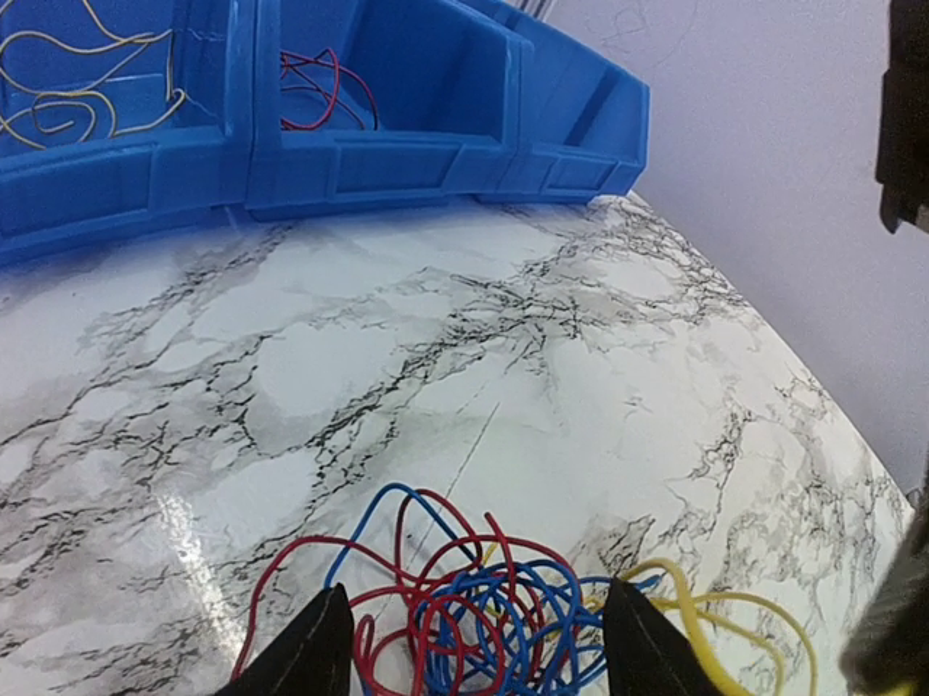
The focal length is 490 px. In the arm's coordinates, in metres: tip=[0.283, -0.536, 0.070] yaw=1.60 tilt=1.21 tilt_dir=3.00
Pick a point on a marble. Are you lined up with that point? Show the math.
Marble: at (218, 387)
Spot straight below the gripper: (409, 646)
Gap right in the image ≈ -0.078 m
Gap up in the image ≈ 0.079 m
Image right, in the arm's axes = (cos(yaw), sin(yaw)) = (cos(1.60), sin(1.60)) = (-0.029, 1.000)
Image up, in the arm's axes = (-sin(yaw), cos(yaw)) = (-1.000, -0.029)
Move = gap right × image right + gap up × image up = -0.078 × (-0.029, 1.000) + 0.079 × (-1.000, -0.029) = (-0.077, -0.080) m
Goal = tip + move = (0.283, -0.536) + (-0.077, -0.080) = (0.206, -0.616) m
Length of the move = √((-0.077)² + (-0.080)²) = 0.111 m
Lined up (within 0.02 m)? 0.111 ≥ 0.02, so no
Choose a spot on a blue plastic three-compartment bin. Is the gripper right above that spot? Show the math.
Blue plastic three-compartment bin: at (498, 109)
Spot straight below the gripper: (409, 646)
Gap right in the image ≈ 0.008 m
Gap up in the image ≈ 0.250 m
Image right, in the arm's axes = (cos(yaw), sin(yaw)) = (cos(1.60), sin(1.60)) = (-0.029, 1.000)
Image up, in the arm's axes = (-sin(yaw), cos(yaw)) = (-1.000, -0.029)
Move = gap right × image right + gap up × image up = 0.008 × (-0.029, 1.000) + 0.250 × (-1.000, -0.029) = (-0.250, 0.001) m
Goal = tip + move = (0.283, -0.536) + (-0.250, 0.001) = (0.033, -0.535) m
Length of the move = √((-0.250)² + 0.001²) = 0.250 m
Lined up (within 0.02 m)? 0.250 ≥ 0.02, so no
